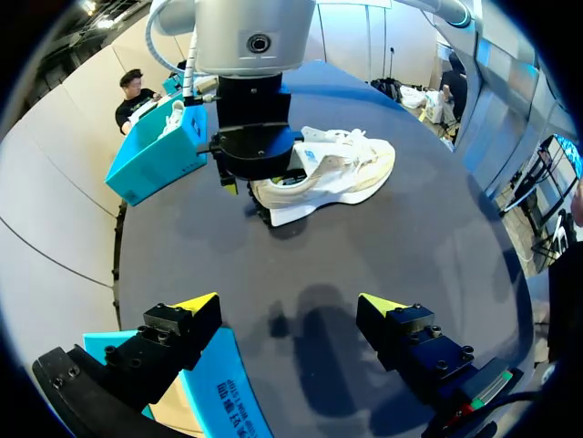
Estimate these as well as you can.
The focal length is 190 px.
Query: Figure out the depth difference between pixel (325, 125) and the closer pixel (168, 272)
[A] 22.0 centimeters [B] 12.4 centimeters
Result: [B]
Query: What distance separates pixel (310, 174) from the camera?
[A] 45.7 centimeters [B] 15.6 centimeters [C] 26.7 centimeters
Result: [C]
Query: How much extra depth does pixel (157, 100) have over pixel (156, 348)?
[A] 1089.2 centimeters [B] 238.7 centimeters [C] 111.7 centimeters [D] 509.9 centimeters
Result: [C]
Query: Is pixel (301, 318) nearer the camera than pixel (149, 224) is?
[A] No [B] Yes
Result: [B]
